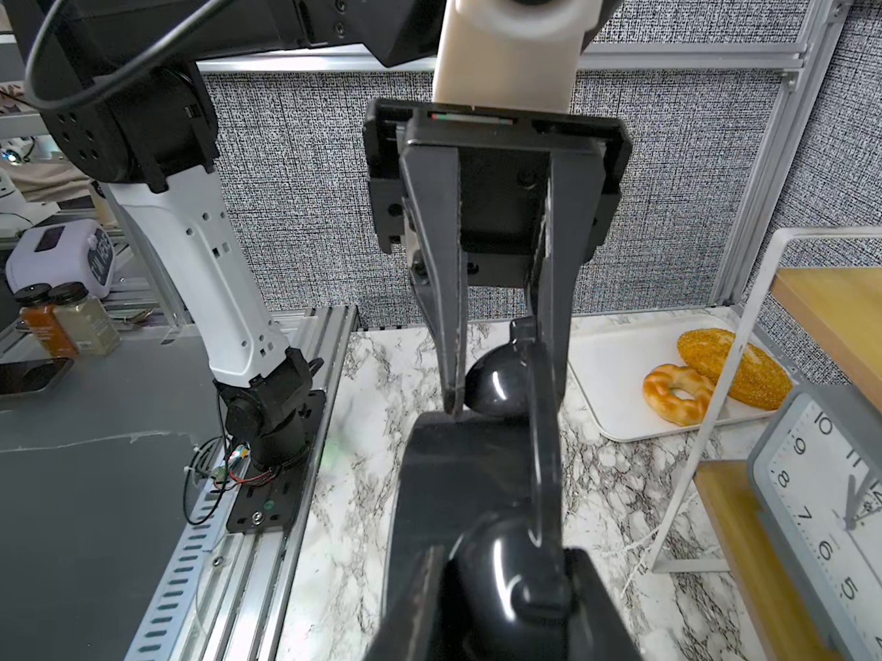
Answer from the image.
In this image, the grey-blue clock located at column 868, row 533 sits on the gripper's right.
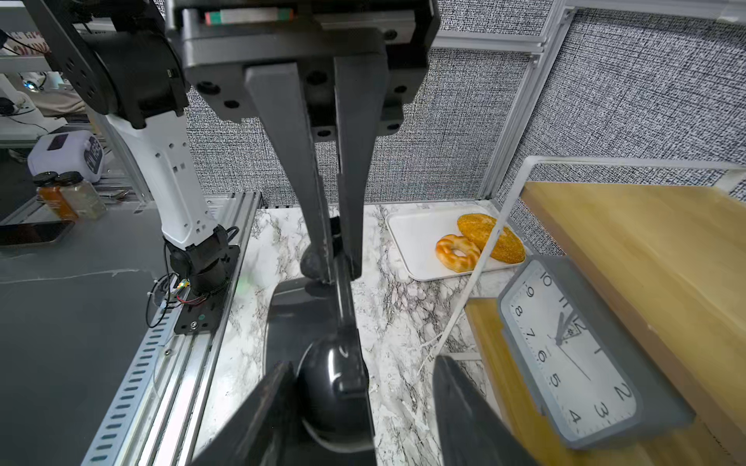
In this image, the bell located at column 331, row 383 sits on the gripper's left.
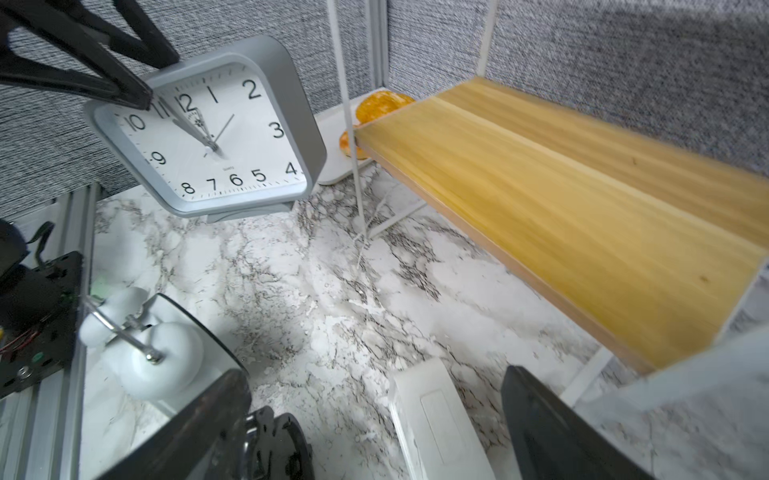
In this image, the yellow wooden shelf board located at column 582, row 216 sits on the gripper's right.
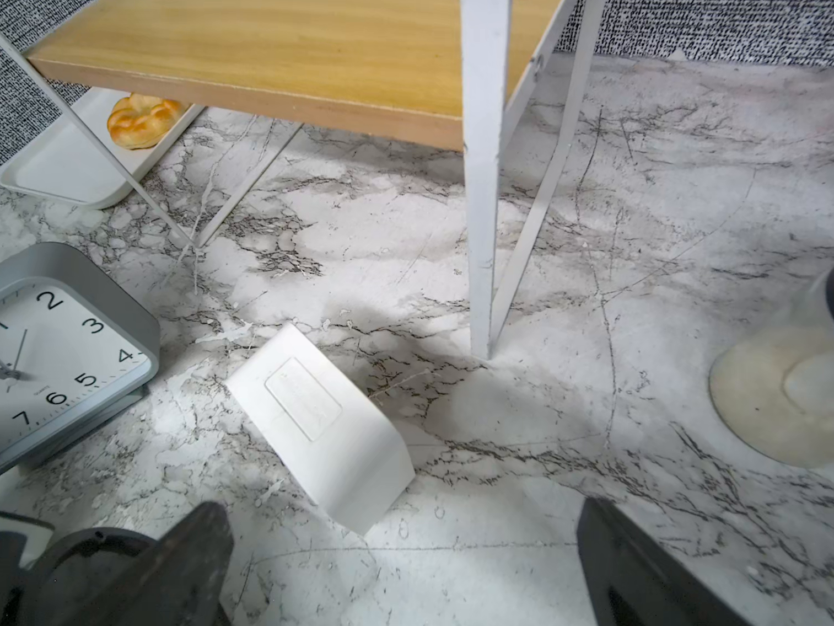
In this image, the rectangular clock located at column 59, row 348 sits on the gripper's left.
